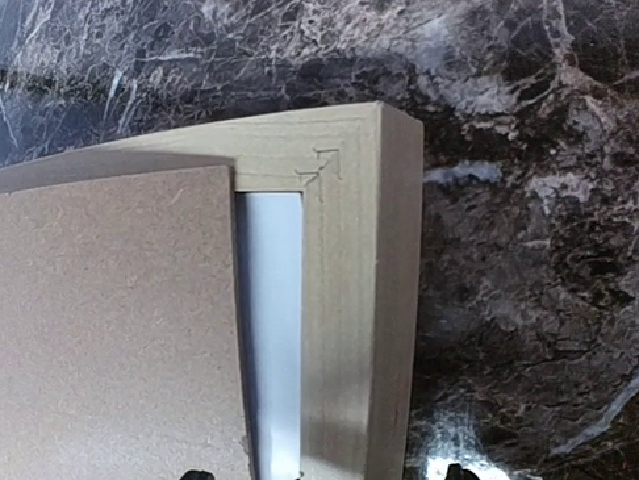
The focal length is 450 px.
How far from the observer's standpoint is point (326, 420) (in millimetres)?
96

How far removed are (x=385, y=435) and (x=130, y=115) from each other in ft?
0.508

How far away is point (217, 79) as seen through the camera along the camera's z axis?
14.3 centimetres

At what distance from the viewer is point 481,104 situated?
9.7 cm

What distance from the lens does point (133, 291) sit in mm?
121

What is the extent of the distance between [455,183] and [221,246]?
5.9 cm

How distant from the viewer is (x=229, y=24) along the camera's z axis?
13.9cm

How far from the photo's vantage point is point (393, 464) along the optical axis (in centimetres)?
10.6

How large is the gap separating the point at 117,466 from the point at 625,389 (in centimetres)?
15.5

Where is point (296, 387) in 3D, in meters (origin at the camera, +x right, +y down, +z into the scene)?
(-0.006, 0.036, 0.106)

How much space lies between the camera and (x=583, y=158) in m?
0.086

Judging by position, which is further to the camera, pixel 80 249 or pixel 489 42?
pixel 80 249

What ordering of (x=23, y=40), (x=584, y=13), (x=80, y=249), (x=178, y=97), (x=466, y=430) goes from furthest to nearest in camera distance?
(x=23, y=40) > (x=178, y=97) > (x=80, y=249) > (x=466, y=430) > (x=584, y=13)

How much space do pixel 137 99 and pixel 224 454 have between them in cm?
13.8

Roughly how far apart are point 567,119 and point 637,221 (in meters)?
0.027

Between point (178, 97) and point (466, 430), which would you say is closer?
point (466, 430)

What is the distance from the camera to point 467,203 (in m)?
0.101

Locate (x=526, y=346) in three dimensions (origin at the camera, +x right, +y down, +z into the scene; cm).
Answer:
(4.8, 2.4, 9.5)

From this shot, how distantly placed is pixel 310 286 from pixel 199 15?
0.372ft

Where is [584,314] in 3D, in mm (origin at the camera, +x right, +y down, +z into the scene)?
(59, 16, 87)

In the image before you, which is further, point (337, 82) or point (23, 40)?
point (23, 40)

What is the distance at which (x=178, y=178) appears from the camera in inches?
4.47

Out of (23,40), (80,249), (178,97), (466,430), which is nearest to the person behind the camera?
(466,430)
